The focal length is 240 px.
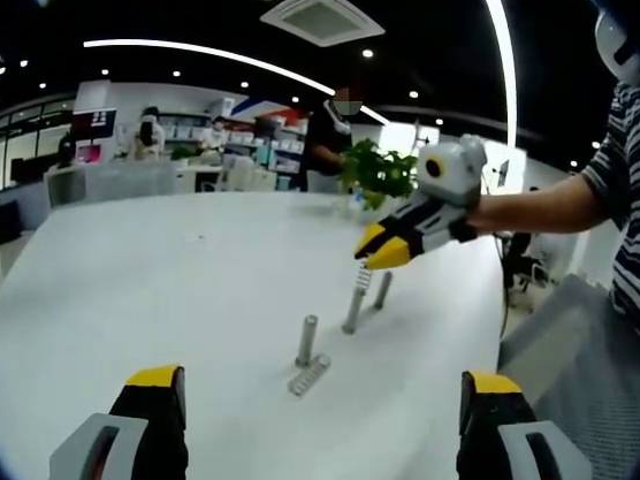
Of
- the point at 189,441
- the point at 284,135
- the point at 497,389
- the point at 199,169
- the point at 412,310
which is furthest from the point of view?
the point at 284,135

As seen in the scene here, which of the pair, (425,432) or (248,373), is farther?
(248,373)

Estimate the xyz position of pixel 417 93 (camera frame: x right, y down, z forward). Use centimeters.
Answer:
(179.4, -282.1, 377.3)

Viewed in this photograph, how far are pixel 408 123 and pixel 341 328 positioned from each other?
5701 millimetres

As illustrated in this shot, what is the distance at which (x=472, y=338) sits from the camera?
291 mm

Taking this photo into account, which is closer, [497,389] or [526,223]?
[497,389]

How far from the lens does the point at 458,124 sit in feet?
13.656

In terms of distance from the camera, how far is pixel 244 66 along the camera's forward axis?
12.877 feet

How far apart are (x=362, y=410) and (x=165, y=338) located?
211 millimetres

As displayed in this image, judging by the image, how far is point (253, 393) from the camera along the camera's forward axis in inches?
6.89

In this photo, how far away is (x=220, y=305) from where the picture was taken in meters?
0.287

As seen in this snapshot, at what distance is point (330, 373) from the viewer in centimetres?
21.4

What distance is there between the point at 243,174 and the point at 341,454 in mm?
2909

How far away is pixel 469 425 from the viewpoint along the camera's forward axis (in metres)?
0.056

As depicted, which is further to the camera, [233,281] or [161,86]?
[161,86]

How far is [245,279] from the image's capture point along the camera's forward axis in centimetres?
36.7

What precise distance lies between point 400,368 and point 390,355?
23 mm

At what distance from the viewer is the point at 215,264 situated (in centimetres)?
39.6

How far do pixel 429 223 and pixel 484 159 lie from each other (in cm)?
9.9

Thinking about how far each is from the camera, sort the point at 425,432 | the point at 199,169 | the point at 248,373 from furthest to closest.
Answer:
the point at 199,169, the point at 248,373, the point at 425,432

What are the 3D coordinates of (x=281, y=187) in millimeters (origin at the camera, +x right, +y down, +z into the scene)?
(-822, -1132, 5085)

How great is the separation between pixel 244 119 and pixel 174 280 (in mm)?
5284

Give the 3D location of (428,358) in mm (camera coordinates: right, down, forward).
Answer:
(131, 141, 248)
